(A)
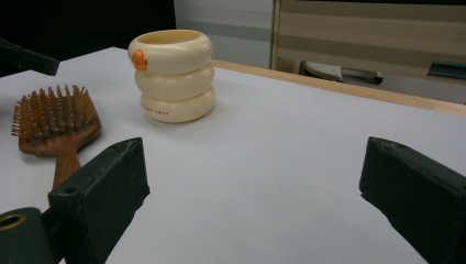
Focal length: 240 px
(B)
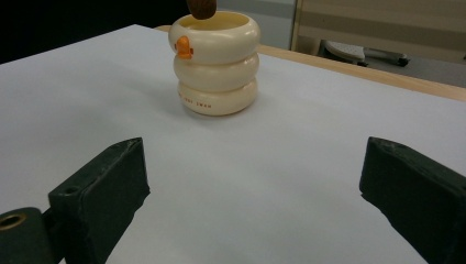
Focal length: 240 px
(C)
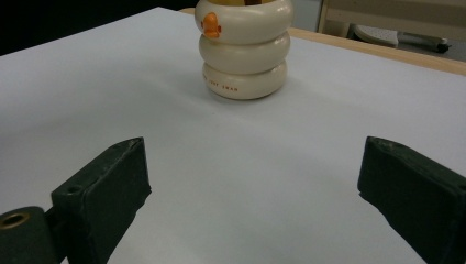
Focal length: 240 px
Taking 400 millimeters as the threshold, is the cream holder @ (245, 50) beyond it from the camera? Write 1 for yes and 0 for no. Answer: 0
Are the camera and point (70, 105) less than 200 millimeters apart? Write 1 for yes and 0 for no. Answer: 0
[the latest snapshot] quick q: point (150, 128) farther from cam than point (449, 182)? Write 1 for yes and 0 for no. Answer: 1
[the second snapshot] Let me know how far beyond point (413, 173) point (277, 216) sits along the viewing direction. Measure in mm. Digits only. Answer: 121
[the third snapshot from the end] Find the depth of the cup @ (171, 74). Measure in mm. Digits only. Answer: 275
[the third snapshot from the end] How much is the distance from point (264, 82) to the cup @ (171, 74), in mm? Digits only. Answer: 192
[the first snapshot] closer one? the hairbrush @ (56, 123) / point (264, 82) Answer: hairbrush @ (56, 123)
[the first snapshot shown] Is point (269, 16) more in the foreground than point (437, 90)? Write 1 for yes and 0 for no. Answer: 1
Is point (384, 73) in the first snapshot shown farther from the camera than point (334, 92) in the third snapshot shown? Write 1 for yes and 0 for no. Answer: 1
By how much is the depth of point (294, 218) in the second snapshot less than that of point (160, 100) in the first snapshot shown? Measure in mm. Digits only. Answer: 107
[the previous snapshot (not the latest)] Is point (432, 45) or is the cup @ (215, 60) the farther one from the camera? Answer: point (432, 45)
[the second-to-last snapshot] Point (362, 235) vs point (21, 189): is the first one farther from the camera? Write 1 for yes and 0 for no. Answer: 0
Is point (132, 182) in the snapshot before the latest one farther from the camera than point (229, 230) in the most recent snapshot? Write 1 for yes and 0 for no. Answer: 0
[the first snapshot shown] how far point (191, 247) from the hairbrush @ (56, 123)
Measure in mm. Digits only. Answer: 218
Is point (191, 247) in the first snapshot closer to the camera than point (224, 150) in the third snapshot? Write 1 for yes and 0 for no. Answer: 1
